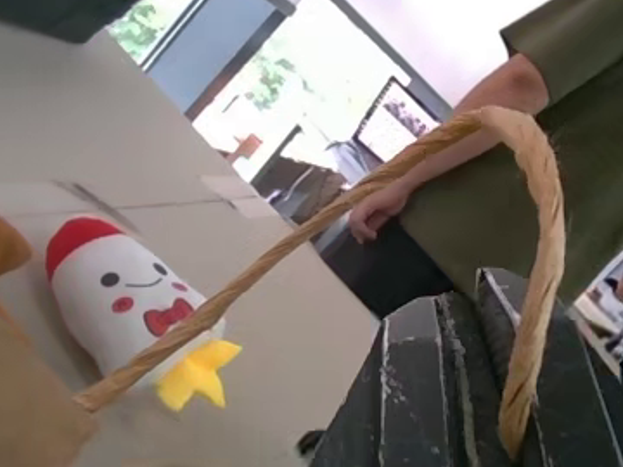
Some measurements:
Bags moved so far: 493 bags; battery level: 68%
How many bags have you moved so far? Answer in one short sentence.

I have moved 493 bags so far.

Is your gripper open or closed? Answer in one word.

Closed

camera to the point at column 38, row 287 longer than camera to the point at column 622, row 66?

no

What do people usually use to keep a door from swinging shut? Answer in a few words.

A doorstop

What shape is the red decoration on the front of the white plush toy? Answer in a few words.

A bow tie shape

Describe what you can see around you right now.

I see a pale tabletop with a white plush toy lying on it, and a twisted paper handle looping across the view near my dark gripper. Behind it are a person in an olive-green shirt, a laptop and bright windows. The whole scene looks tilted.

